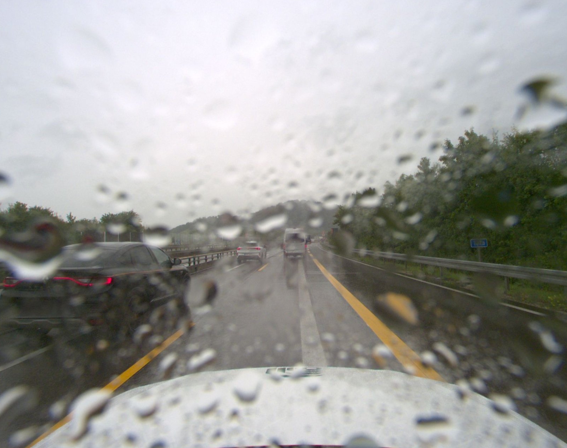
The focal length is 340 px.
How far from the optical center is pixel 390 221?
106 feet

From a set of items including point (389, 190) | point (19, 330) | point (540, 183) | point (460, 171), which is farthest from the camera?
point (389, 190)

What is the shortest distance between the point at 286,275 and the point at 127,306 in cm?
2324

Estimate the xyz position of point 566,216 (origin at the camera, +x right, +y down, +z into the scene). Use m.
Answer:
(10.28, -0.23, 12.22)

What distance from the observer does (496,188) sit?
15383mm

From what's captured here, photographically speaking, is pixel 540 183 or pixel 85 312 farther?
pixel 540 183

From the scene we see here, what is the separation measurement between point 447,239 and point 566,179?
9.24 metres

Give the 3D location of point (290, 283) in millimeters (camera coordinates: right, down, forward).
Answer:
(598, 4870, 27935)

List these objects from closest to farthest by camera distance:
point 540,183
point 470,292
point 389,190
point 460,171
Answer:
1. point 470,292
2. point 540,183
3. point 460,171
4. point 389,190

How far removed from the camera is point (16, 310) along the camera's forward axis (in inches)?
167

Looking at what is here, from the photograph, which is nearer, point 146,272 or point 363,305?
point 146,272

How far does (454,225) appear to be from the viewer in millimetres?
19058

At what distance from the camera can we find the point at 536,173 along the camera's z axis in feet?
43.1

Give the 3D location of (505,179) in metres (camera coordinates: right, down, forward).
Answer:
(9.64, -1.89, 14.71)

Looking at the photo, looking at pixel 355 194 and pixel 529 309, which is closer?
pixel 529 309

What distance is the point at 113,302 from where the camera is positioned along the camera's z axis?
5.03m

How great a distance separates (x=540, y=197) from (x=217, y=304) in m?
12.9

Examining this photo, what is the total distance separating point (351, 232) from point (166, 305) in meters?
53.9

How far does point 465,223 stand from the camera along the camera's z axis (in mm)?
17961

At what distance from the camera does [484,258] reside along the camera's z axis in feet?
53.1

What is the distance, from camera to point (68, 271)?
448 cm

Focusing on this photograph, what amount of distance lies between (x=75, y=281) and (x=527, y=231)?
49.8 feet

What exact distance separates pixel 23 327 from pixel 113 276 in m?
1.18
